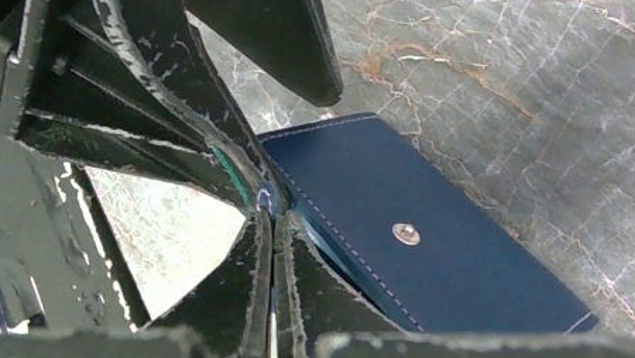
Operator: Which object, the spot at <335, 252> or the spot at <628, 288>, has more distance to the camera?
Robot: the spot at <628, 288>
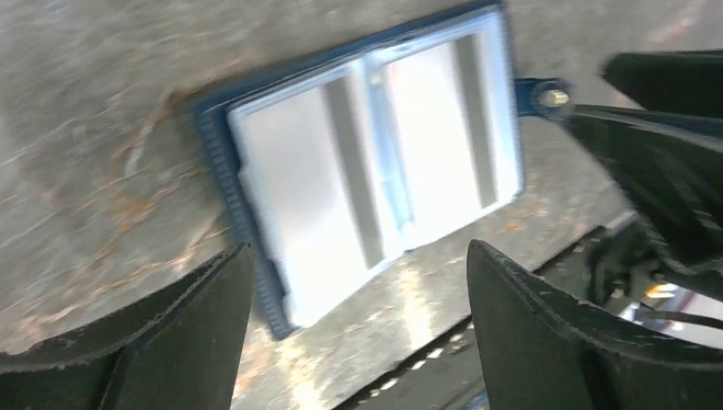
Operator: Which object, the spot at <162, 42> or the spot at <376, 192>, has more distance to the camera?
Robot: the spot at <376, 192>
